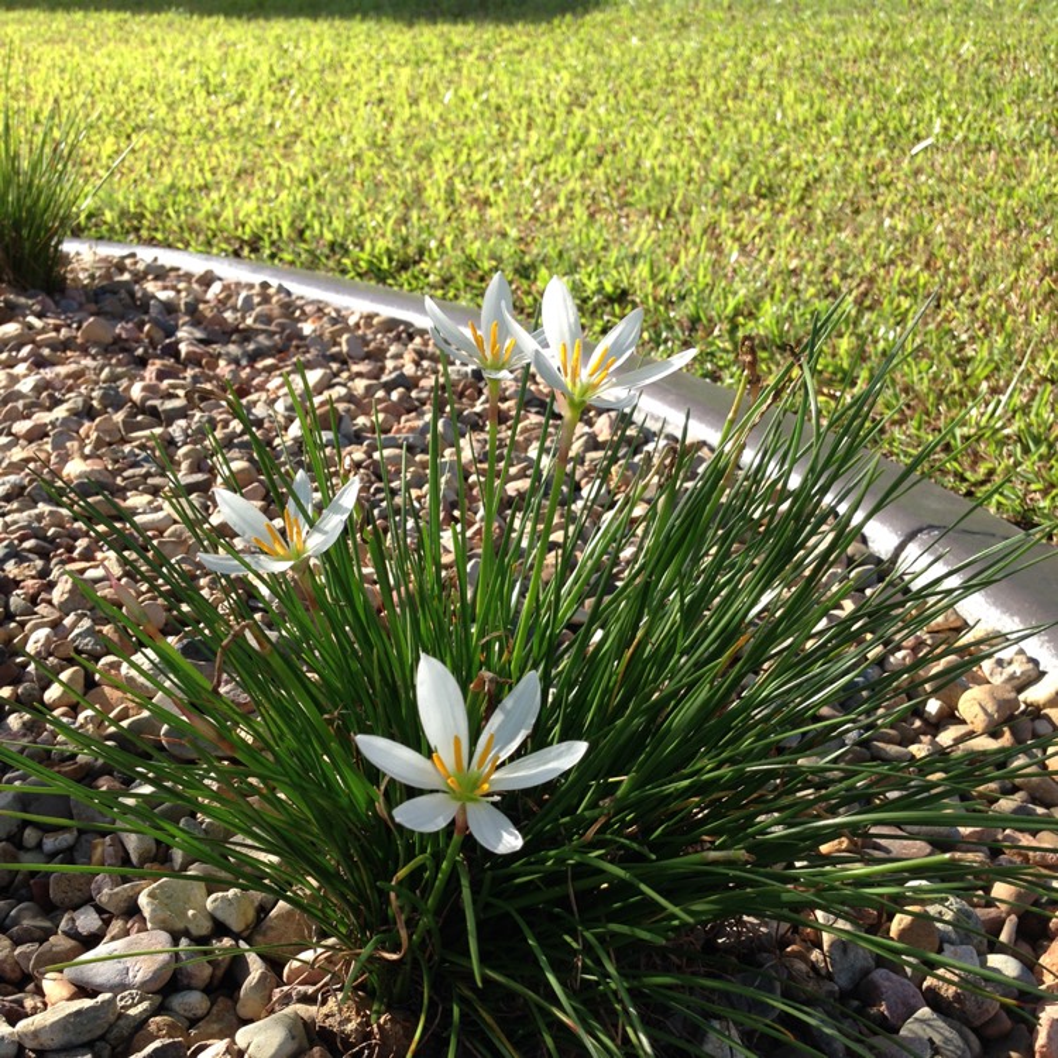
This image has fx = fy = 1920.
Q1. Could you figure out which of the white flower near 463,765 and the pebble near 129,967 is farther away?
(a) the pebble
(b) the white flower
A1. a

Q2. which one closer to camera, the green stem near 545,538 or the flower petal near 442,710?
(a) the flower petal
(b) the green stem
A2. a

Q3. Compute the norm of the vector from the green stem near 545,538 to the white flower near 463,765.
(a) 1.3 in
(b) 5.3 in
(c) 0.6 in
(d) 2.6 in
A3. b

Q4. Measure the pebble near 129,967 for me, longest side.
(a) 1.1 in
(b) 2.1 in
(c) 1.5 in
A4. c

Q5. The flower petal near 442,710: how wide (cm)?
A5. 1.3 cm

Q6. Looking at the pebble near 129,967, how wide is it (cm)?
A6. 1.8 cm

